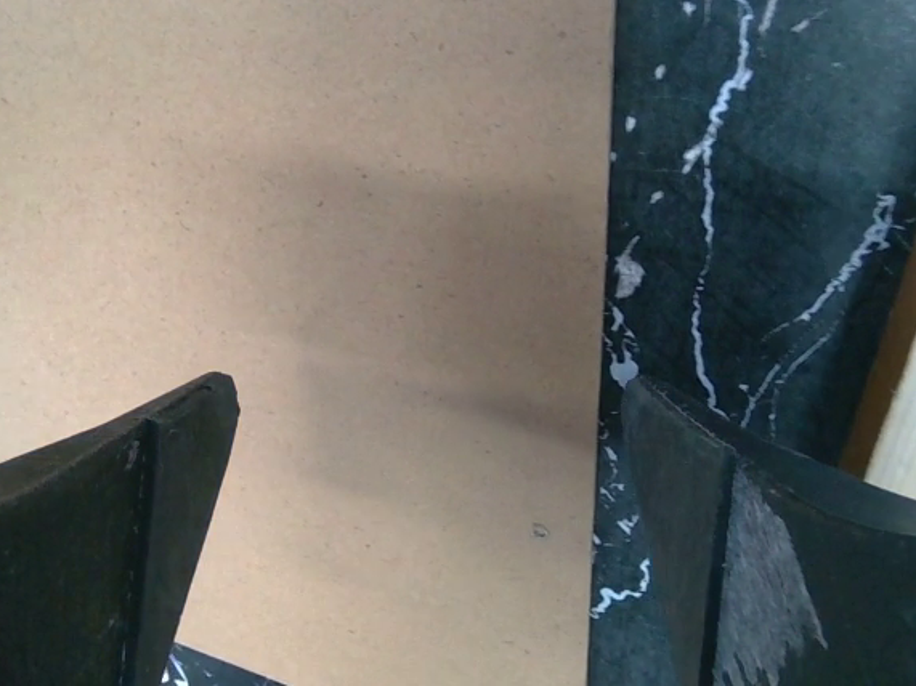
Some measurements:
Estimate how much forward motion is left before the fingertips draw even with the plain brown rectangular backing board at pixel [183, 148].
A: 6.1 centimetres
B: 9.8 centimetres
A
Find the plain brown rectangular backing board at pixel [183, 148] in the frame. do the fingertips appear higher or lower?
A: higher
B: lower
B
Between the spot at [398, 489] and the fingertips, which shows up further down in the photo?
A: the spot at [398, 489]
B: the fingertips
A
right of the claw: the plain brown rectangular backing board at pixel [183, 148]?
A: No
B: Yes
A
